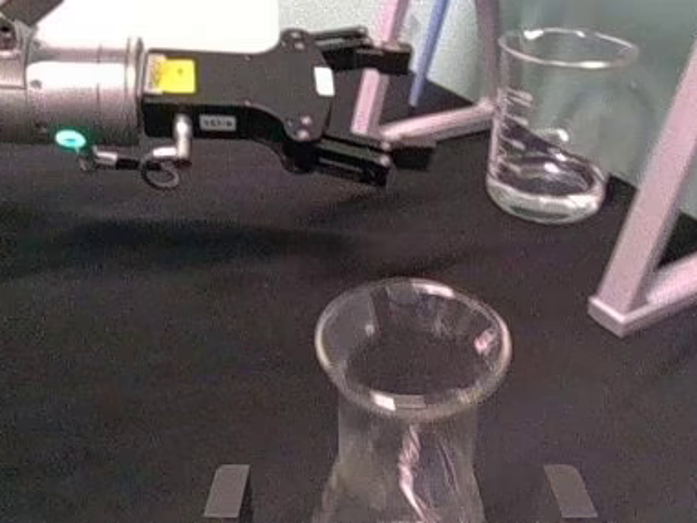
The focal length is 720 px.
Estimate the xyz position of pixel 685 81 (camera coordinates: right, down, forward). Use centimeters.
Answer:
(16.9, -9.1, 35.6)

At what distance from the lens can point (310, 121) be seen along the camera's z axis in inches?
14.17

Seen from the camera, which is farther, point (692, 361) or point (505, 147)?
point (505, 147)

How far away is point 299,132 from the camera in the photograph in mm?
355

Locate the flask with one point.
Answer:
(403, 522)

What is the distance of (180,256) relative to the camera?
18.43 inches

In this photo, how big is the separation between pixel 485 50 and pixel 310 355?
38.2cm

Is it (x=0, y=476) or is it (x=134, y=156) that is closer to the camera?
(x=0, y=476)

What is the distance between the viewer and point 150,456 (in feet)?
1.070

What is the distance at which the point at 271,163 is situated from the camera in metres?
0.589

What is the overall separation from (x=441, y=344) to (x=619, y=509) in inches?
6.46

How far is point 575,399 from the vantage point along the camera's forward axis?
0.357 m

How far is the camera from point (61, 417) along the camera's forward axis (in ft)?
1.137

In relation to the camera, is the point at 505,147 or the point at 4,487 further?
the point at 505,147

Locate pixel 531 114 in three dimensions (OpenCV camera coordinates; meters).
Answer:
(0.122, -0.098, 0.477)

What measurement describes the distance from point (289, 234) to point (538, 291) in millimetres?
169

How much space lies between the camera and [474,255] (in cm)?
47.3

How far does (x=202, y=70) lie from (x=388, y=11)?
231 mm
